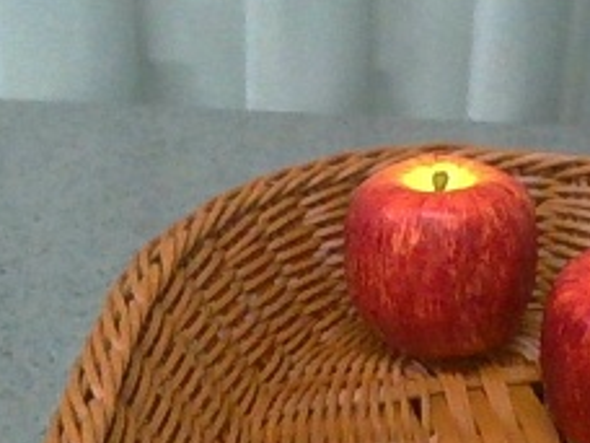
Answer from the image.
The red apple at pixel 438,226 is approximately 6.6 cm in width.
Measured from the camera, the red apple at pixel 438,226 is 33.9 cm away.
